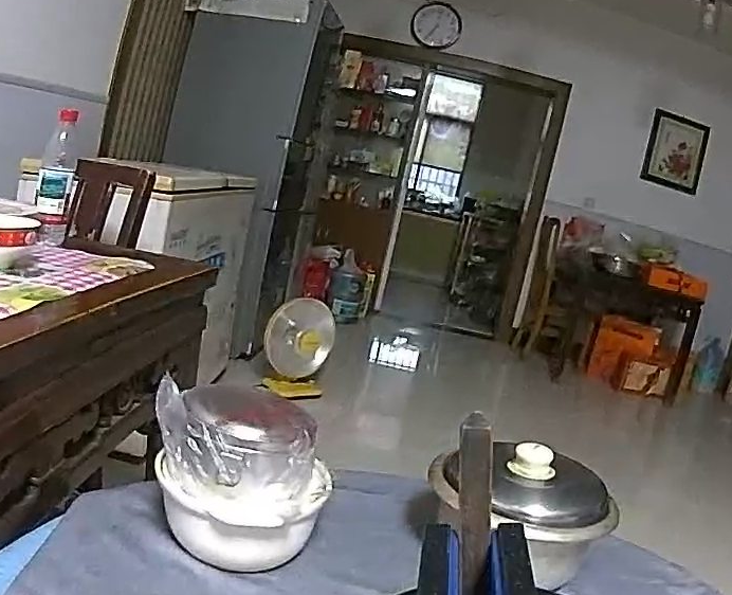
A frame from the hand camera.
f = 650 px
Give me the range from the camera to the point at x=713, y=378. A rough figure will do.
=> About 452 cm.
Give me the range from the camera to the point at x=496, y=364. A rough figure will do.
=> About 408 cm.
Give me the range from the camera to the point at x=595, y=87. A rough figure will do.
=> About 450 cm.
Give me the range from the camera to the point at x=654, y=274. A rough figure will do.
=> About 393 cm.
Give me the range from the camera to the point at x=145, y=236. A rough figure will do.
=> About 175 cm.
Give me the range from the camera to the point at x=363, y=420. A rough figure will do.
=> About 272 cm.
